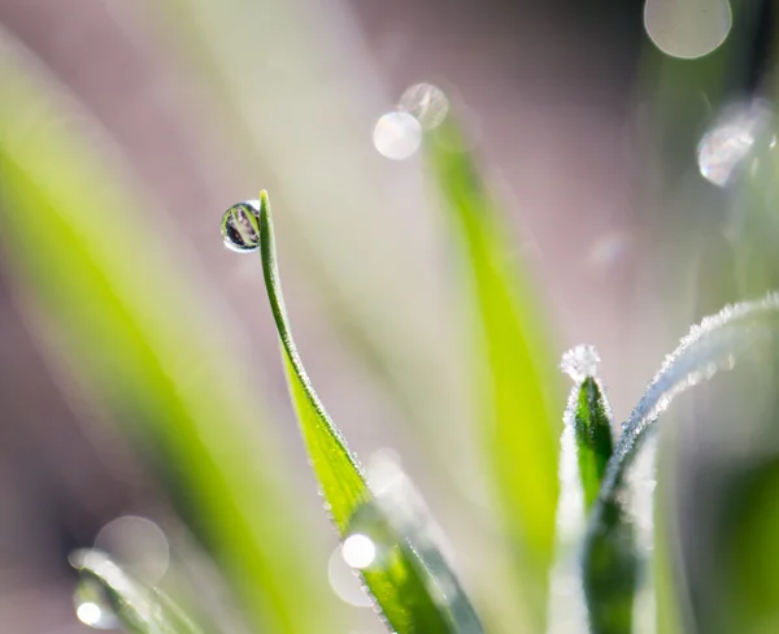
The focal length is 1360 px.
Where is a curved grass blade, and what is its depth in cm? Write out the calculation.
Location: (504, 367)
Edge pixels: (449, 117), (539, 628)
Size in the image = √((539 − 449)² + (628 − 117)²) = 519 px
Real size ≈ 2.3 cm
Depth = focal length × real size ÷ size in the image = 1360 × 2.3 ÷ 519 = 6.0 cm
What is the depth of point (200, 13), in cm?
8.4
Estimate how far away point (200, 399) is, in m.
0.060
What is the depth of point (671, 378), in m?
0.047
